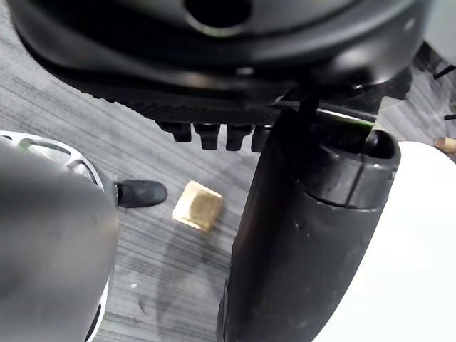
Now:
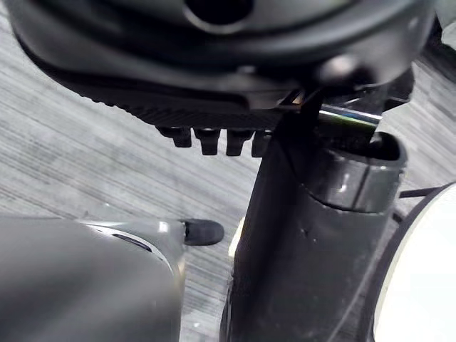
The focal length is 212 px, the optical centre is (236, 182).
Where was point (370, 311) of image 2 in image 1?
hidden
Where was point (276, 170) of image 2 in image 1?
on the gripper
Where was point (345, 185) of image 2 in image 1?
moved
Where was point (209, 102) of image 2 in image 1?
on the gripper
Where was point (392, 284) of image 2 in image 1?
hidden
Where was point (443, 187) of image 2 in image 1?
hidden
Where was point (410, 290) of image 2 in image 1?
hidden
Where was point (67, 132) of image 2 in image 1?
out of view
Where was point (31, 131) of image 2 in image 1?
out of view
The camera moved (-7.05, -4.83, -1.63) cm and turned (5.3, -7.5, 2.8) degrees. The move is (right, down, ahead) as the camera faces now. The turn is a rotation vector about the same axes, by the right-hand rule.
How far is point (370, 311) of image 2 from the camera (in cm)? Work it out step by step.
Match in image 1: hidden, so can't triangulate
Depth ≈ 31.9 cm
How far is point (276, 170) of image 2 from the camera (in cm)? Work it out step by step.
Match in image 1: it moves with the camera, so can't triangulate
Depth ≈ 6.4 cm
